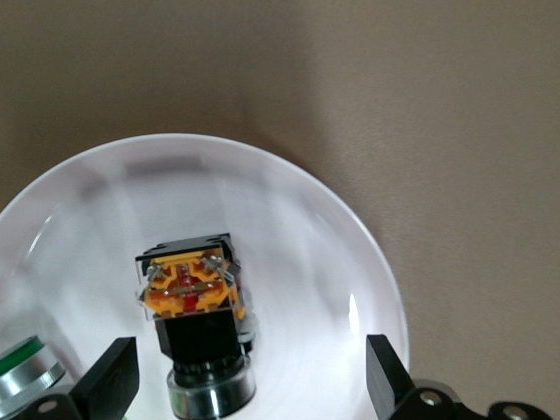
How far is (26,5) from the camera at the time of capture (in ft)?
0.49

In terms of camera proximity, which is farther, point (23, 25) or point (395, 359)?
point (23, 25)

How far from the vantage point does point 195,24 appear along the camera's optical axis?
0.502ft

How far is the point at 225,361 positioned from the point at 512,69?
0.16 metres

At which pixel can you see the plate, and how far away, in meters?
(354, 250), 0.158 meters

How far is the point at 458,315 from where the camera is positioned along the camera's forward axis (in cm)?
17.4

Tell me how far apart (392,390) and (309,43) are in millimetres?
129

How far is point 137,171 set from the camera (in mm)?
153

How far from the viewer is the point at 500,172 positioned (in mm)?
164

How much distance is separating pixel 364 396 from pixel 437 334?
43 mm

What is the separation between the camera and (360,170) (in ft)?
0.54

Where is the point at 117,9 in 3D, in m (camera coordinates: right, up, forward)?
(-0.065, 0.080, 0.152)

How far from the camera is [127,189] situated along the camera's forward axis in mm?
155

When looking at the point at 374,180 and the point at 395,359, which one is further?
the point at 374,180

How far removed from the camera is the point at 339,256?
160 mm

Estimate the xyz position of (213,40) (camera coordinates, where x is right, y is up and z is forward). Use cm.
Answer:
(-2.7, 6.8, 15.4)

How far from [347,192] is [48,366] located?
14.2cm
